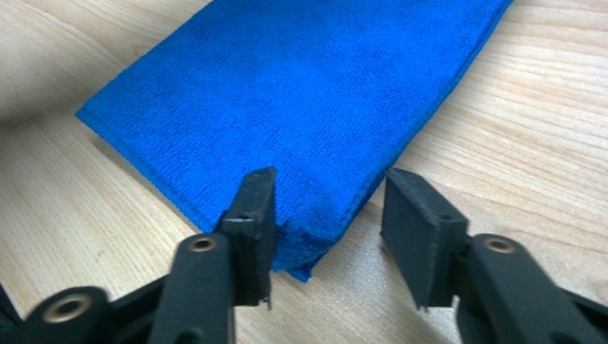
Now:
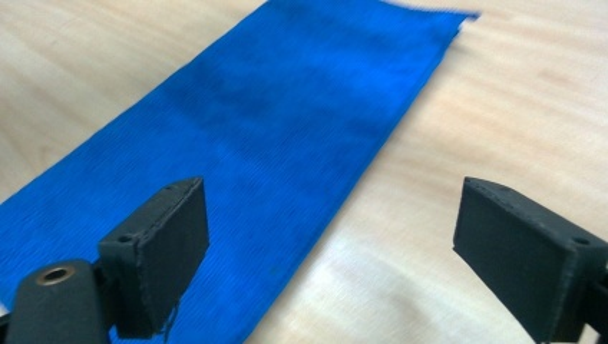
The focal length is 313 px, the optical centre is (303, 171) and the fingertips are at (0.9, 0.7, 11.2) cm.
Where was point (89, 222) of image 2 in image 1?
[202, 96]
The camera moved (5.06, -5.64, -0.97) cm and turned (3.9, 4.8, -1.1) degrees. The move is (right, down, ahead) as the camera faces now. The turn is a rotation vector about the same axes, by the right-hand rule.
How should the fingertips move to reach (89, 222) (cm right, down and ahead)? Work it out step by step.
In image 1: (202, 96)
Lens distortion: small
With the camera's turn undone = (202, 96) rotated by (-3.9, -4.8, 1.1) degrees = (175, 114)
Parallax in y = 114 - 222 = -108 px
Pixels from centre = 114 - 171 = -57 px
Depth = (focal length × move down - pixels from centre × move ahead) / parallax = (313 × (-5.64) - (-57) × (-0.97)) / (-108) = (-1765.32 - 55.29) / (-108) = -1820.61 / (-108) = 16.9 cm
Right of the camera ≈ -11.7 cm
Down from the camera ≈ 2.8 cm
From the fingertips = (right, down, depth) - fingertips = (-11.7, 2.8, 16.9) - (0.9, 0.7, 11.2) = (-12.6, 2.1, 5.7) cm
Between the fingers? no
